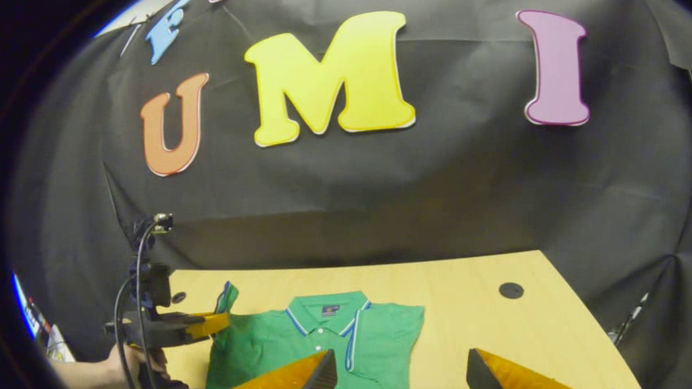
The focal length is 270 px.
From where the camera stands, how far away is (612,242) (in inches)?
16.18

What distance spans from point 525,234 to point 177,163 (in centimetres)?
90.5

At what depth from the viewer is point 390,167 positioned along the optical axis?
20.32 inches

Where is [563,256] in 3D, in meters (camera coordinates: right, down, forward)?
(0.502, 0.134, 0.477)

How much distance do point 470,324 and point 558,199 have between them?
35.1 cm

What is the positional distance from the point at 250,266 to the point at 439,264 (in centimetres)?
49.3

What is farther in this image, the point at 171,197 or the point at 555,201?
the point at 171,197

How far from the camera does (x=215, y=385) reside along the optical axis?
29.8cm

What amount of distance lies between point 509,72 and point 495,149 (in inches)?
7.04

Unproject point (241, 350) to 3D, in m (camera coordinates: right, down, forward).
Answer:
(-0.201, 0.290, 0.385)

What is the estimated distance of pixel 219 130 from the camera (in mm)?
597

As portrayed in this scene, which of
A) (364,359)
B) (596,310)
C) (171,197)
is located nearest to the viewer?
(364,359)

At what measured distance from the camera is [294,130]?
1.788 feet

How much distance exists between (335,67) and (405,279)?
1.678 ft

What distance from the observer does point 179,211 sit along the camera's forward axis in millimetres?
692

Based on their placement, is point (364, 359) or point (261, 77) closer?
point (364, 359)

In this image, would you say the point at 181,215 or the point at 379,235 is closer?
the point at 379,235

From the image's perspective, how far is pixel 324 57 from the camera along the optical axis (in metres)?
0.49

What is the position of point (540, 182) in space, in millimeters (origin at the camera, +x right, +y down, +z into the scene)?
(381, -50, 452)

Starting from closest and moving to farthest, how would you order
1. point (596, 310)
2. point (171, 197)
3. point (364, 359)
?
point (364, 359) < point (596, 310) < point (171, 197)

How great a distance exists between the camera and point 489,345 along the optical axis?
32.1 cm

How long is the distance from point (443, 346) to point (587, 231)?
452 millimetres

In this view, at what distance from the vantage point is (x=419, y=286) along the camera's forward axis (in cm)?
50.6
